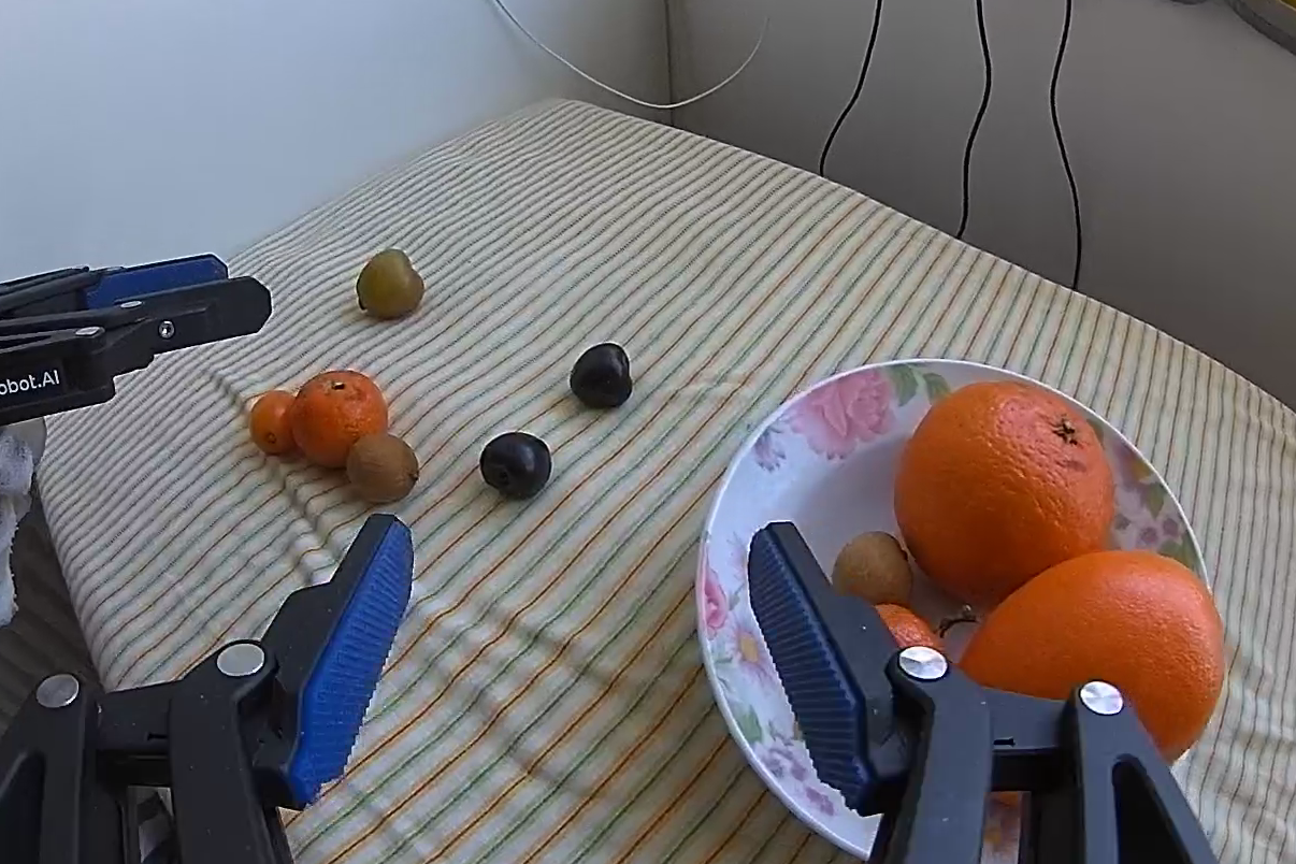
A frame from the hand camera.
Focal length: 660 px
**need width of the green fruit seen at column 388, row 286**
~33 mm.

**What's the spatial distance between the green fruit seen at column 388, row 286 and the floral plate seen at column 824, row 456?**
~213 mm.

